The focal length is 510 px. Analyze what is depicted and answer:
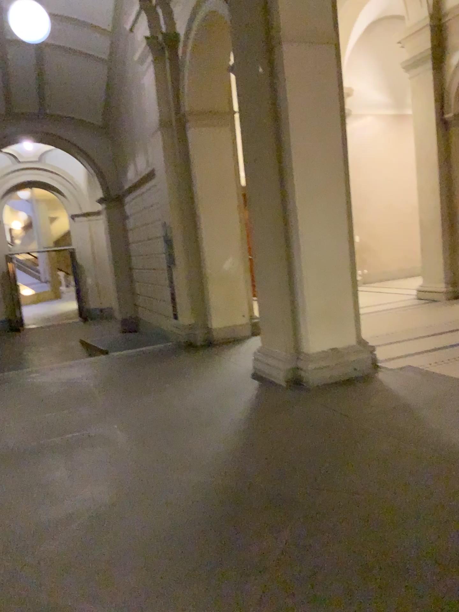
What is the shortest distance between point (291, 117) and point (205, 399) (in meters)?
2.70

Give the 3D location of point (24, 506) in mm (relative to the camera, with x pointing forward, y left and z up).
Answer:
(2924, 1178, -1195)

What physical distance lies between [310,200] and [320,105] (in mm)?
884

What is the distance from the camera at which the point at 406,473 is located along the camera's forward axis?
9.35ft

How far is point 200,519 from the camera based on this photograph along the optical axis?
8.55 feet

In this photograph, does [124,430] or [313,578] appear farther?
[124,430]

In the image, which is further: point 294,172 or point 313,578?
point 294,172

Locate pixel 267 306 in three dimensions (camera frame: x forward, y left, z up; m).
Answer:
(4.97, -0.39, -0.07)

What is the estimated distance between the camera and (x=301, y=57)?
4.63m

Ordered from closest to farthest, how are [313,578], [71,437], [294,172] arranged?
[313,578] → [71,437] → [294,172]

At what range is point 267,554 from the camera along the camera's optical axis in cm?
225

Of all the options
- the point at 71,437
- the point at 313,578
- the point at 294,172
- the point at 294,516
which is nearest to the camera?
the point at 313,578

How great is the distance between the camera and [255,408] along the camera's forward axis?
4.27m

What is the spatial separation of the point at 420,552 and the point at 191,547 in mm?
1018

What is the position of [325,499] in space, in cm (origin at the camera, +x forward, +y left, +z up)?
(266, -51, -105)

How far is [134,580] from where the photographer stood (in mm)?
2178

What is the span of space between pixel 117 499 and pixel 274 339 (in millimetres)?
2451

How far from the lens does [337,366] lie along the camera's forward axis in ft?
15.7

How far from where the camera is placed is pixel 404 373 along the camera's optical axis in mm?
4730

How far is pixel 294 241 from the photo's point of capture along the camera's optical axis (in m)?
4.70

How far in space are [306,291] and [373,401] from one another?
1193mm

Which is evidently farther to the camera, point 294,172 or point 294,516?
point 294,172

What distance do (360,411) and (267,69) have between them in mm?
3147
